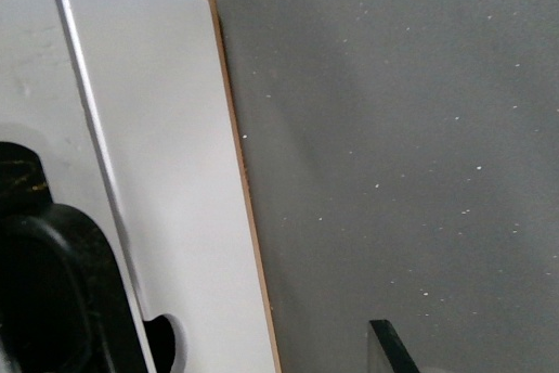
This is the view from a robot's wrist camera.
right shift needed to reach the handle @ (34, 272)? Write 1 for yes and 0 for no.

0

